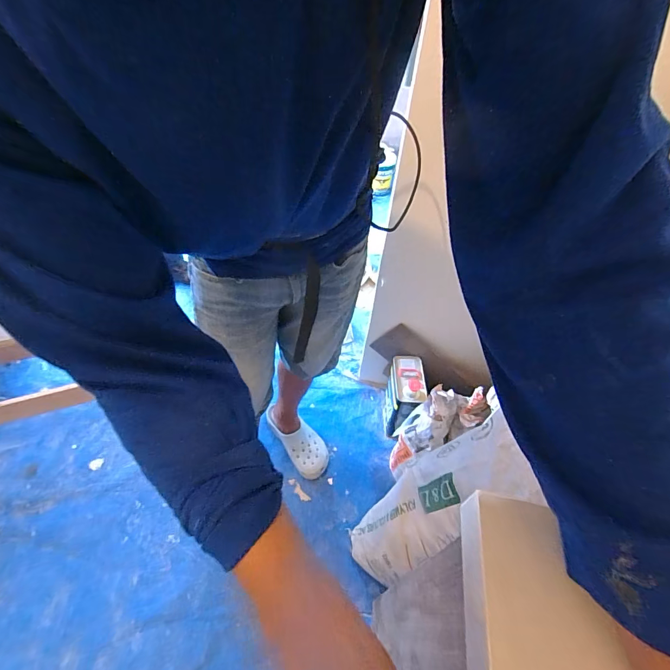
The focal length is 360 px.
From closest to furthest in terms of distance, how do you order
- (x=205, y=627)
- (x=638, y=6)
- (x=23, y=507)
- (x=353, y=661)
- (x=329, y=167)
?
(x=638, y=6)
(x=353, y=661)
(x=329, y=167)
(x=205, y=627)
(x=23, y=507)

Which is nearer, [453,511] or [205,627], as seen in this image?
[453,511]

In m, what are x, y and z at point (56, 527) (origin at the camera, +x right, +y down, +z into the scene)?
(-0.781, 0.540, 1.014)

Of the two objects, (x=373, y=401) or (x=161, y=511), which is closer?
(x=161, y=511)

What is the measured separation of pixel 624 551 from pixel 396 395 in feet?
3.030

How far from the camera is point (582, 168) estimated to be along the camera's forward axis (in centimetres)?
17.0

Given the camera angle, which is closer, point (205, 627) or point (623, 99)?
point (623, 99)

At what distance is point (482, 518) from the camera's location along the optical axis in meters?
0.252

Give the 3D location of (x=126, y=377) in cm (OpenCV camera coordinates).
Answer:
(-15.4, 3.1, 26.7)

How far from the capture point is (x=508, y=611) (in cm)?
22.1

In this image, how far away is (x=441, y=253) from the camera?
0.876 m

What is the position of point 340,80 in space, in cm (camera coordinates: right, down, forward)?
(0.3, -15.3, 21.8)

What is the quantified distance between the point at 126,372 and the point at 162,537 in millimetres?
979

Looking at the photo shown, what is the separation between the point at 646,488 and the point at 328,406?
3.753ft

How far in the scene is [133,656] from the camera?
0.855m

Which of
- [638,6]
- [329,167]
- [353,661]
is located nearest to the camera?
[638,6]

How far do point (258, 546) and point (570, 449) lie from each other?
7.88 inches

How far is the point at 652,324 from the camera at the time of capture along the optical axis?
0.173 m

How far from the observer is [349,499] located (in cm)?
108.1

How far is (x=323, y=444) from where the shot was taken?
1.181m

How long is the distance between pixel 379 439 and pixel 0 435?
4.094 feet

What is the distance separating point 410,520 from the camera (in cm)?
78.9

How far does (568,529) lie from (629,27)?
0.251 metres
